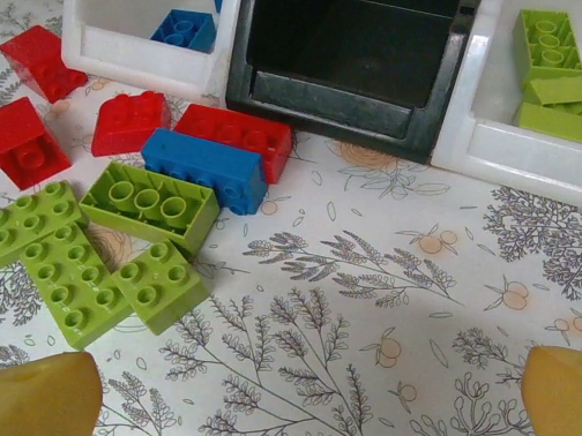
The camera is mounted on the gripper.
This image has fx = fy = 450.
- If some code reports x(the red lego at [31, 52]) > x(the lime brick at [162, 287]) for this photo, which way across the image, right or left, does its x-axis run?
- Left.
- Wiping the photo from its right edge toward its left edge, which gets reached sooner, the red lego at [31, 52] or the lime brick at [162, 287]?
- The lime brick.
